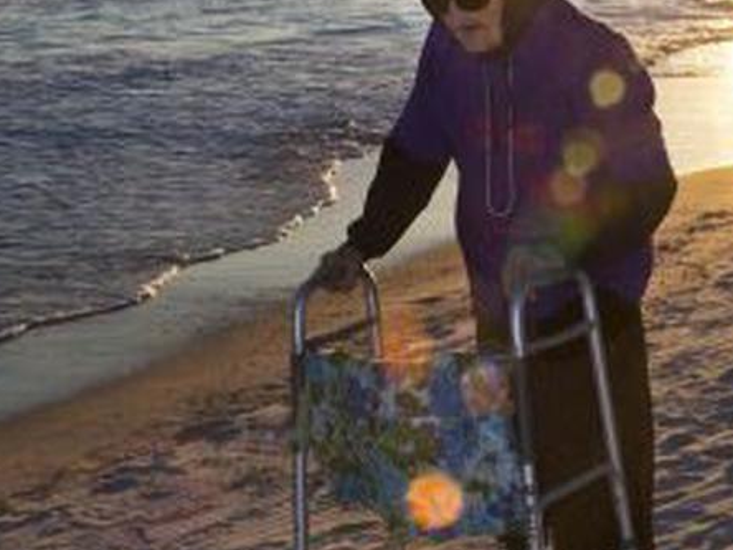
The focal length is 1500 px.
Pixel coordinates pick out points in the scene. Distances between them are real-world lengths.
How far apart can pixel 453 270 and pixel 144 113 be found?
958 cm

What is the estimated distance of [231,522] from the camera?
5.93 m

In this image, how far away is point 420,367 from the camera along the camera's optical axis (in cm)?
335

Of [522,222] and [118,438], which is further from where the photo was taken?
[118,438]

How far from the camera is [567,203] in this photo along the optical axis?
360 centimetres

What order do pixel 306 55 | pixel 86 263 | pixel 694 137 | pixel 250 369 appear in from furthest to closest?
pixel 306 55 → pixel 694 137 → pixel 86 263 → pixel 250 369

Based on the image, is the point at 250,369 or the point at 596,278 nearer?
the point at 596,278

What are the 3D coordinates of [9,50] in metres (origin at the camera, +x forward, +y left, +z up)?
(27.29, 6.26, 3.98)

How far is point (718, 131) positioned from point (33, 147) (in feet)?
23.8

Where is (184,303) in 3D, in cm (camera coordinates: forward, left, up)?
(994, 117, -18)

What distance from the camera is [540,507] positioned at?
10.8ft

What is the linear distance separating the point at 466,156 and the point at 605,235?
0.55m

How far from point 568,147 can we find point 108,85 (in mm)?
18660

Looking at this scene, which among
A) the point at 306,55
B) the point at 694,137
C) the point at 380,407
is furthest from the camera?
the point at 306,55

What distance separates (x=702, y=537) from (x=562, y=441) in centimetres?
142

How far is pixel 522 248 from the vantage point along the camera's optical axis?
3.31m

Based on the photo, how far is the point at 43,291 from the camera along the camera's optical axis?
1036 cm

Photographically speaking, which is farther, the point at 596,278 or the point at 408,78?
the point at 408,78

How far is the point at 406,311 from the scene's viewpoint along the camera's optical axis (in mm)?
9048

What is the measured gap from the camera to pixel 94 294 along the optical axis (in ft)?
33.5

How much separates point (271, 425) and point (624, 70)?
4021mm

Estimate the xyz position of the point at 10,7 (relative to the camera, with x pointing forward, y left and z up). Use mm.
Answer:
(36072, 8249, 6267)

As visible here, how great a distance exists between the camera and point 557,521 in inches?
151
